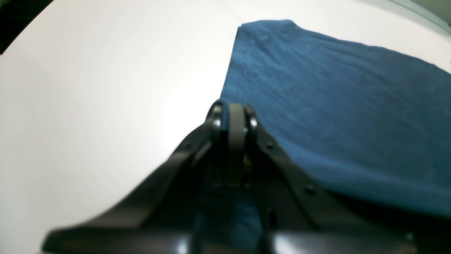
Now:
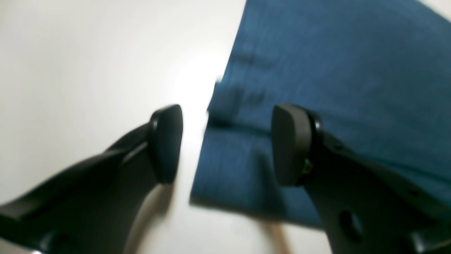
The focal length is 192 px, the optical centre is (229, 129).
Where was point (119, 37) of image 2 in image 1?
[126, 98]
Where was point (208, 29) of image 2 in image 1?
[198, 87]
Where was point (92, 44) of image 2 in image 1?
[105, 104]
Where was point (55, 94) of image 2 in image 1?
[74, 146]
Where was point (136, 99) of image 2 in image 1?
[139, 148]
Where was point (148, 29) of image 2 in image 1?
[150, 89]
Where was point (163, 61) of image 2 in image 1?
[162, 115]
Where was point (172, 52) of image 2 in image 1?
[169, 108]
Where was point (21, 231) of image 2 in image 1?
on the gripper
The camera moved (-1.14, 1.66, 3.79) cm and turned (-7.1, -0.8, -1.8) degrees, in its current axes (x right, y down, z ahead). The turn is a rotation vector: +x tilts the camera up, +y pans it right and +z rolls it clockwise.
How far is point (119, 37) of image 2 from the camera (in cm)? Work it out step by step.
Match in image 1: (126, 98)
Lens distortion: small
Without the rotation = (126, 98) rotated by (7.1, 0.8, 1.8) degrees = (128, 70)
Shift in y = 70 - 37 = 33 px
Pixels from centre = 70 - 129 = -59 px
Depth = (focal length * move down - pixels from centre * move ahead) / shift = (192 * 1.66 - (-59) * 3.79) / 33 = (318.72 - (-223.61)) / 33 = 542.33 / 33 = 16.4 cm
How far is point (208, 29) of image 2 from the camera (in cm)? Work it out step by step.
Match in image 1: (198, 87)
Lens distortion: small
Without the rotation = (198, 87) rotated by (7.1, 0.8, 1.8) degrees = (201, 60)
Shift in y = 60 - 29 = 31 px
Pixels from centre = 60 - 129 = -69 px
Depth = (focal length * move down - pixels from centre * move ahead) / shift = (192 * 1.66 - (-69) * 3.79) / 31 = (318.72 - (-261.51)) / 31 = 580.23 / 31 = 18.7 cm
